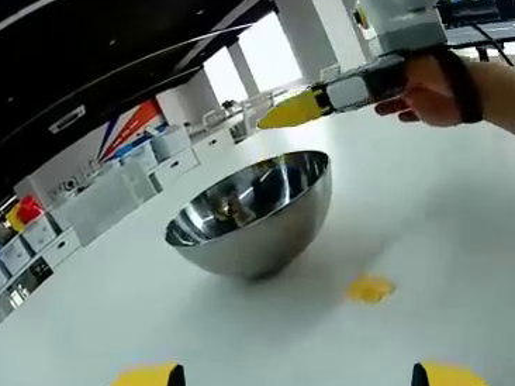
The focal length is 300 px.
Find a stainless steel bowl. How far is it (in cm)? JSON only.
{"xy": [282, 192], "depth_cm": 38.6}
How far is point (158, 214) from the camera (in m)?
0.804
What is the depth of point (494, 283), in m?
0.200
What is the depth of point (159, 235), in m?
0.617
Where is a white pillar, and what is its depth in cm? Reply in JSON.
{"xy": [315, 21], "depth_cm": 349.2}
